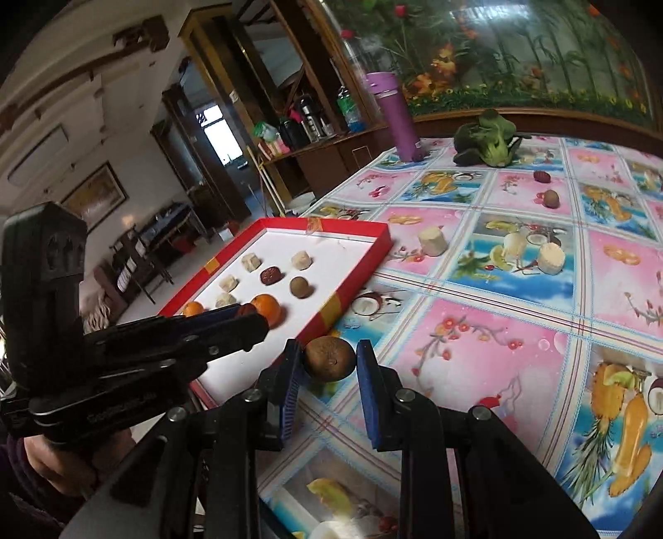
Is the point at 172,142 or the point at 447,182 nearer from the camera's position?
the point at 447,182

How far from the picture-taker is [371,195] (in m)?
0.431

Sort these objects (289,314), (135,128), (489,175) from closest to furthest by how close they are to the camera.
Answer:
(289,314) → (489,175) → (135,128)

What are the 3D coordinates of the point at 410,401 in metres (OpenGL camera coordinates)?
(0.027, -0.040, -0.075)

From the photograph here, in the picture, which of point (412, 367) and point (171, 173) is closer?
point (412, 367)

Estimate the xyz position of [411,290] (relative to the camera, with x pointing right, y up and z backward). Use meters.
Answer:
(0.076, -0.009, -0.225)

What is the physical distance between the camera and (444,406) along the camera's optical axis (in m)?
0.135

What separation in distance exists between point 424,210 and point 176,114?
12.716 ft

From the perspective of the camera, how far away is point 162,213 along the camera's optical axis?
326.5 centimetres

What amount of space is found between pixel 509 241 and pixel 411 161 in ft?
1.191

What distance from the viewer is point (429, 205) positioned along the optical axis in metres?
0.324

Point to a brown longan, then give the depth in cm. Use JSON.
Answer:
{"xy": [330, 359], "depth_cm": 11.7}

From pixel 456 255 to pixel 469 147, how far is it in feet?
0.862

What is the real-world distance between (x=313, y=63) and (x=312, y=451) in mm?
1807

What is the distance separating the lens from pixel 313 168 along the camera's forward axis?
5.392 ft

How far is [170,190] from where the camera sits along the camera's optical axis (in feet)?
13.142

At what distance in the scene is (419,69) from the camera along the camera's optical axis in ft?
2.991

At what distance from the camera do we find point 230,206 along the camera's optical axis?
3467mm
